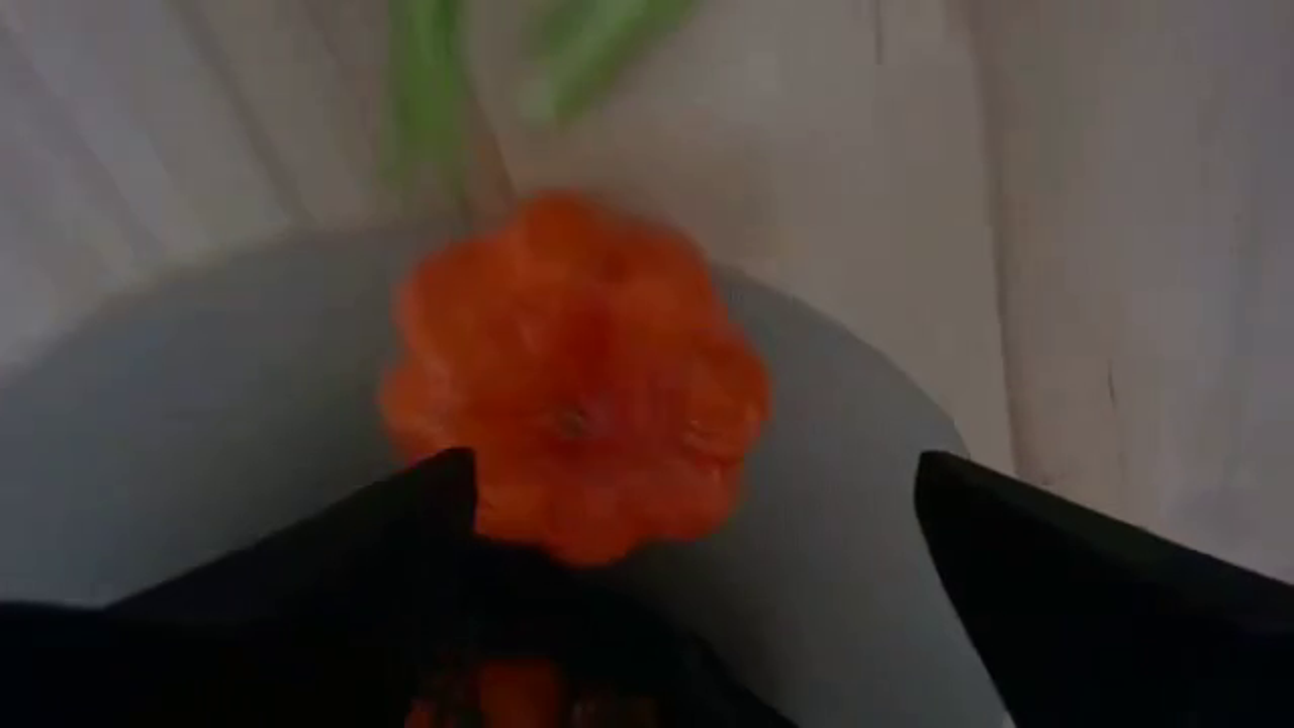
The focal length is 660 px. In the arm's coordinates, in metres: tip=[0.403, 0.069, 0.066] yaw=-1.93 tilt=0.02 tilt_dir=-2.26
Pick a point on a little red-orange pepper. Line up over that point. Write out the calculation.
Little red-orange pepper: pixel (573, 395)
Where the gripper would land: (699, 422)
Gap right in the image ~ -0.026 m
Gap up in the image ~ 0.005 m
Image right, in the arm's axes = (cos(yaw), sin(yaw)) = (cos(-1.93), sin(-1.93)) = (-0.352, -0.936)
Image up, in the arm's axes = (-sin(yaw), cos(yaw)) = (0.936, -0.352)
Move = gap right * image right + gap up * image up = -0.026 * (-0.352, -0.936) + 0.005 * (0.936, -0.352) = (0.014, 0.023) m
New position = tip + move = (0.403, 0.069) + (0.014, 0.023) = (0.417, 0.092) m
Length of the move = sqrt(0.014**2 + 0.023**2) = 0.027 m
Lined up before moving (within 0.02 m)? 0.027 >= 0.02, so no
